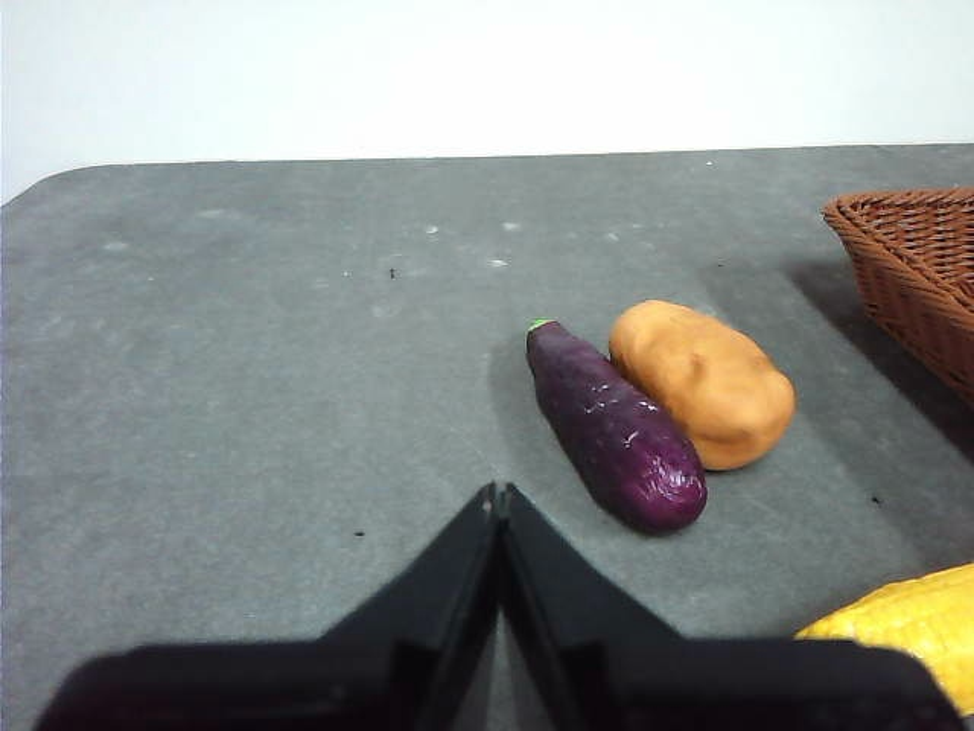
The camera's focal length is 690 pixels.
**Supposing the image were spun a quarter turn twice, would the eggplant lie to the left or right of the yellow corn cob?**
Right

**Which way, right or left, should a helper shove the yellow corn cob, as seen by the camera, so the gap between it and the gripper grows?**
Right

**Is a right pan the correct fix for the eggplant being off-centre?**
Yes

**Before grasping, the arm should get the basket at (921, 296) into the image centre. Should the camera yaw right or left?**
Right

